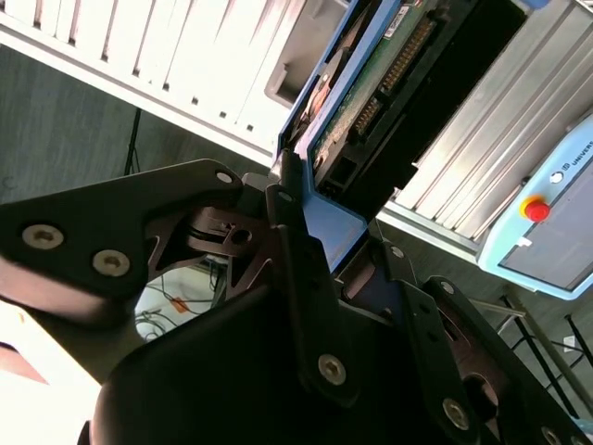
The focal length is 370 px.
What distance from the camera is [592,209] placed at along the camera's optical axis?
53.4 centimetres

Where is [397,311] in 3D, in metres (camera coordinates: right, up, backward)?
(0.027, -0.024, -0.097)

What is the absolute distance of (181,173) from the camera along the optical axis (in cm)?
10.1

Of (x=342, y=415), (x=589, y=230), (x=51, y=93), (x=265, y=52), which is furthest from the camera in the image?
(x=51, y=93)

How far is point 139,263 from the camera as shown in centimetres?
7.1

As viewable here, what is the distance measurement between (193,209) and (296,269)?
0.110 ft

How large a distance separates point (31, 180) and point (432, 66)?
173.5 centimetres

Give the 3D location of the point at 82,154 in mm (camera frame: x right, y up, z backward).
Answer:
(-813, 251, -1386)

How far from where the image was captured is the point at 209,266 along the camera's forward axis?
1.45 metres

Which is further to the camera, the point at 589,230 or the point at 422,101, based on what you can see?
the point at 589,230

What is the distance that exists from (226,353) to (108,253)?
30mm

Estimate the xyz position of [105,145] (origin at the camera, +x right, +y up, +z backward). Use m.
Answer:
(-0.712, 0.281, -1.363)

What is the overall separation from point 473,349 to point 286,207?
68 mm

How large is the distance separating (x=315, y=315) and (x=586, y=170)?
58.5 cm

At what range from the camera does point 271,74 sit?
460mm

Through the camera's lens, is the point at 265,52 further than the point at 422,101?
Yes

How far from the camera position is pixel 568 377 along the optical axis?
133.6 centimetres

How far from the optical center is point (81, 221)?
0.241 ft

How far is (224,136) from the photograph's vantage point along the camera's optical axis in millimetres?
508

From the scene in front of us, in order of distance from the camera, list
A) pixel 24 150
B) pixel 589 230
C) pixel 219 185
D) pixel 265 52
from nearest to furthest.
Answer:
pixel 219 185 → pixel 265 52 → pixel 589 230 → pixel 24 150

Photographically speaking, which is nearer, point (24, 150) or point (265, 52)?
point (265, 52)

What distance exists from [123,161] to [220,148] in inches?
15.20

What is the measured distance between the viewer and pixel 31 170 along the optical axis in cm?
142.4
